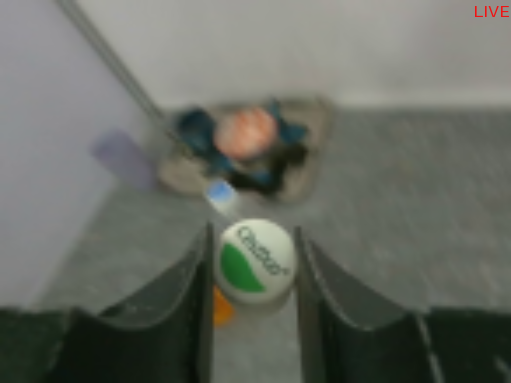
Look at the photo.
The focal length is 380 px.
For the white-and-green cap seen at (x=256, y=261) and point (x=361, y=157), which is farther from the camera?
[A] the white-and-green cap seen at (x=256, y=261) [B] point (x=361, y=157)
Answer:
[B] point (x=361, y=157)
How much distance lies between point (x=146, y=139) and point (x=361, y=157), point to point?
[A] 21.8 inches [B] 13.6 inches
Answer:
[A] 21.8 inches
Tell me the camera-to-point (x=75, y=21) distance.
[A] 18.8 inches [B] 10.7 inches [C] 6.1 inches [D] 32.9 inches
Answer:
[D] 32.9 inches
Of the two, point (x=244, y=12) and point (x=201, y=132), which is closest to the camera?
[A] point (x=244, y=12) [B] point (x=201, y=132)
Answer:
[A] point (x=244, y=12)
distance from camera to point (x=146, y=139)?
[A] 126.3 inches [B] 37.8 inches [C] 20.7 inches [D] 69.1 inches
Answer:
[B] 37.8 inches
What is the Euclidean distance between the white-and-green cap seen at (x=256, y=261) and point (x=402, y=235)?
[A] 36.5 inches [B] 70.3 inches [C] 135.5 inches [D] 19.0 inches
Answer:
[D] 19.0 inches
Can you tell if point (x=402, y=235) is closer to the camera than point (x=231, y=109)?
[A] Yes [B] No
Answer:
[A] Yes
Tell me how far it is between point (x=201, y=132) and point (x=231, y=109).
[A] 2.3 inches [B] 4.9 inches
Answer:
[B] 4.9 inches
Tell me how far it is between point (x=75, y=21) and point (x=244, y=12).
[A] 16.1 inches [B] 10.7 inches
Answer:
[A] 16.1 inches
